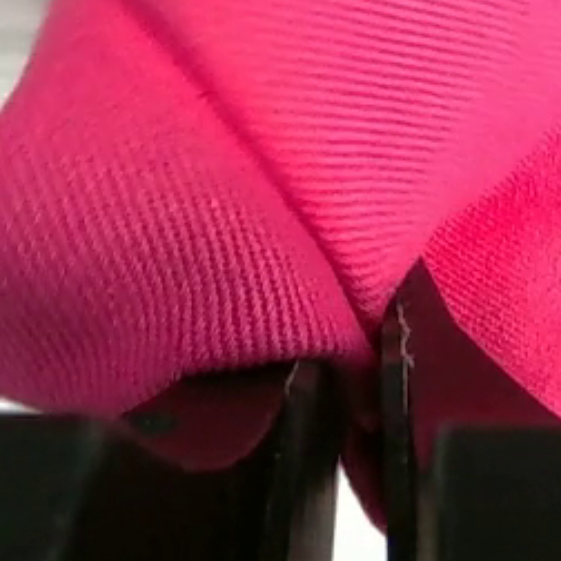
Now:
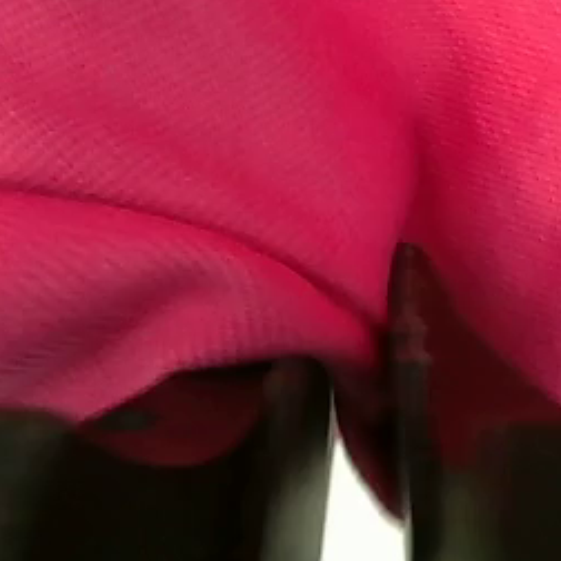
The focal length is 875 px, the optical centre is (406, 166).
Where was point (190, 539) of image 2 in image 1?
on the gripper
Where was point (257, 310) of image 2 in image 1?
on the gripper
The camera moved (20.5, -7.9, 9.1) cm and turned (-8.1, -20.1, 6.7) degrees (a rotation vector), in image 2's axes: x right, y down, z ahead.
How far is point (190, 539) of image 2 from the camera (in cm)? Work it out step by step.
In image 1: it moves with the camera, so can't triangulate
Depth by eye ≈ 6.4 cm
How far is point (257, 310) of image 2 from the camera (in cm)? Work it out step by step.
In image 1: it moves with the camera, so can't triangulate
Depth by eye ≈ 10.7 cm
